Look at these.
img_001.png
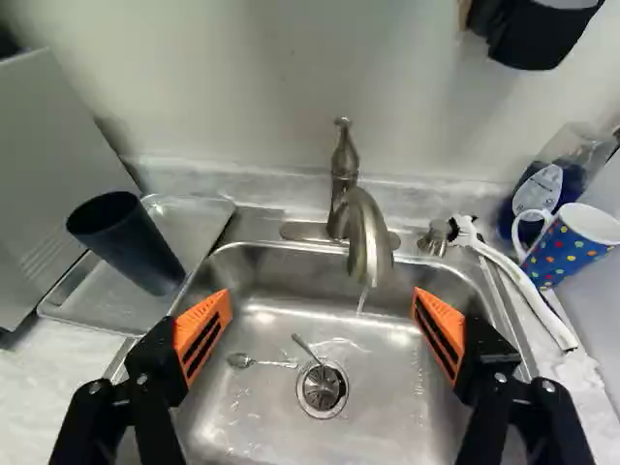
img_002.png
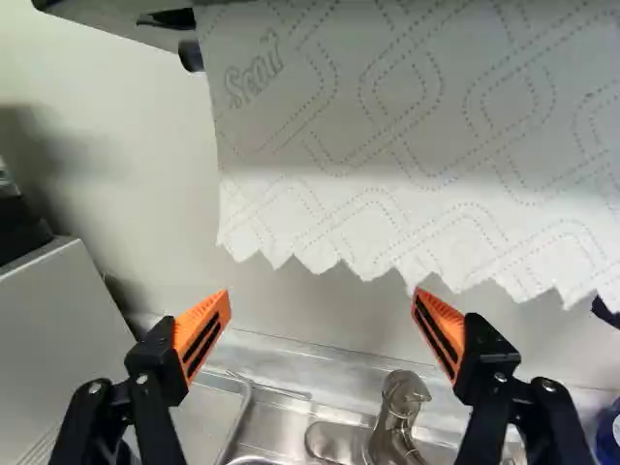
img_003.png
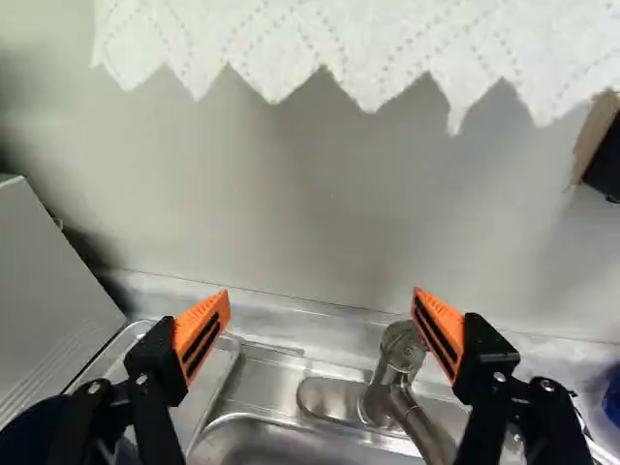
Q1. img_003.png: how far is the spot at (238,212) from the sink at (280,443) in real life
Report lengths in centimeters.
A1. 35 centimeters.

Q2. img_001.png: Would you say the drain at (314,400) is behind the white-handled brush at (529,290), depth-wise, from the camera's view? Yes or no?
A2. Yes.

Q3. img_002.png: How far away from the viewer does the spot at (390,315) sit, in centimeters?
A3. 38 centimeters.

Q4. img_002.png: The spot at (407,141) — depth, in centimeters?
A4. 9 centimeters.

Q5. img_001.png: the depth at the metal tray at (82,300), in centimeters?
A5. 40 centimeters.

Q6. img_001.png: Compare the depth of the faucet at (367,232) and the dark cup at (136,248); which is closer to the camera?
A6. The faucet.

